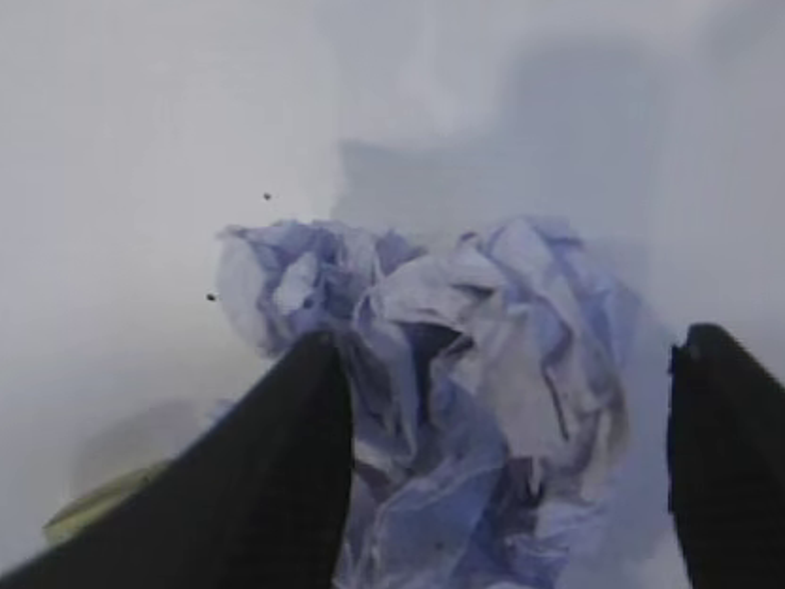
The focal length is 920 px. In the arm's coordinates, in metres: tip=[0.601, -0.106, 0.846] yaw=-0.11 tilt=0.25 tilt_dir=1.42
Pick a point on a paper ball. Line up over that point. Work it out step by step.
Paper ball: at (453, 404)
Where the gripper would land: (505, 355)
Error right in the picture ≈ -0.008 m
Error up in the picture ≈ -0.013 m
Picture right, in the arm's axes = (cos(yaw), sin(yaw)) = (cos(-0.11), sin(-0.11)) = (0.994, -0.110)
Picture up, in the arm's axes = (-sin(yaw), cos(yaw)) = (0.110, 0.994)
Move = error right × picture right + error up × picture up = -0.008 × (0.994, -0.110) + (-0.013) × (0.110, 0.994) = (-0.009, -0.012) m
Target = tip + move = (0.601, -0.106) + (-0.009, -0.012) = (0.592, -0.118) m
Length of the move = √((-0.009)² + (-0.012)²) = 0.015 m
Already lined up (within 0.02 m)? 0.015 < 0.02, so yes
